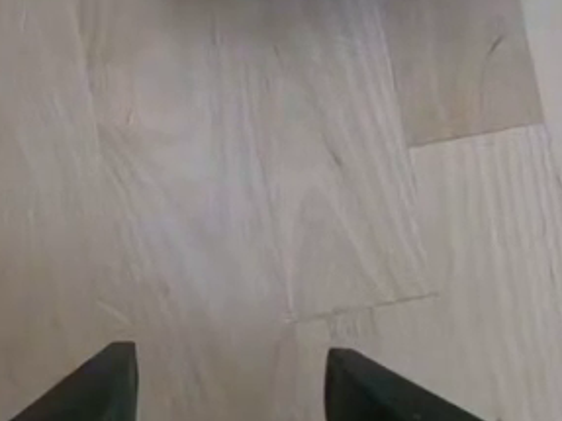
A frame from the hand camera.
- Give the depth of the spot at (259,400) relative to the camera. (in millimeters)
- 187 mm
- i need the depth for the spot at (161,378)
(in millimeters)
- 180 mm
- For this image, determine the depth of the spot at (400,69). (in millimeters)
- 213 mm
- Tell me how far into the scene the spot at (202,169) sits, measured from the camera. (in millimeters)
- 192 mm
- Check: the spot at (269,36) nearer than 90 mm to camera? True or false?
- false
